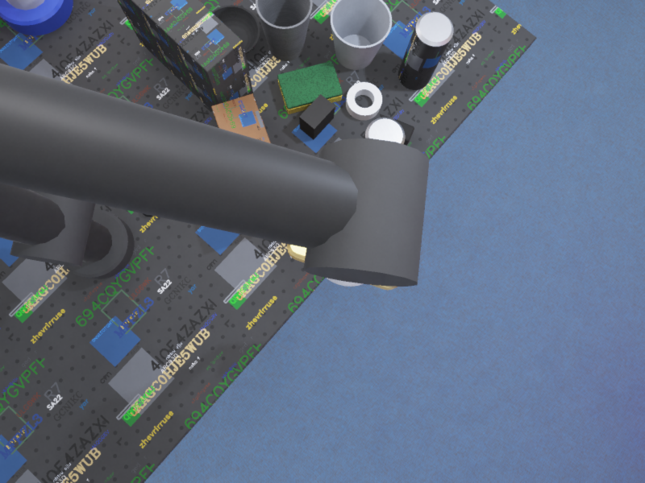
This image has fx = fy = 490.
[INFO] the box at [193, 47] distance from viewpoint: 619 mm
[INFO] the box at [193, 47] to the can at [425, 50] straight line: 316 mm
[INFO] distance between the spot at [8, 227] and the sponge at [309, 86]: 465 mm
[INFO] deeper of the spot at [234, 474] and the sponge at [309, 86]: the spot at [234, 474]
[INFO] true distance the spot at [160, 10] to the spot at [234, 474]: 1167 mm
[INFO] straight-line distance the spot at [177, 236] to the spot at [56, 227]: 205 mm
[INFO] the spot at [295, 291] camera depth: 733 mm
